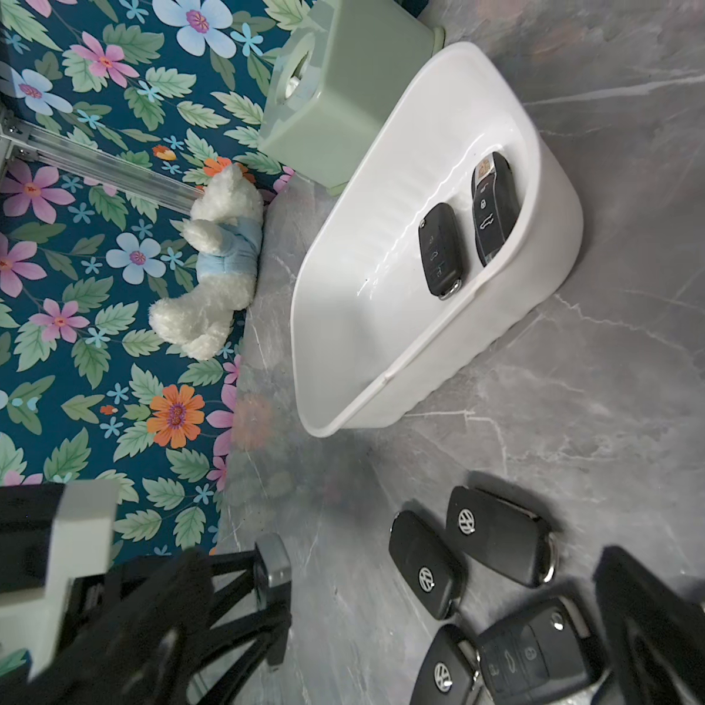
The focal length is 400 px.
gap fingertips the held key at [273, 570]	15.7 centimetres
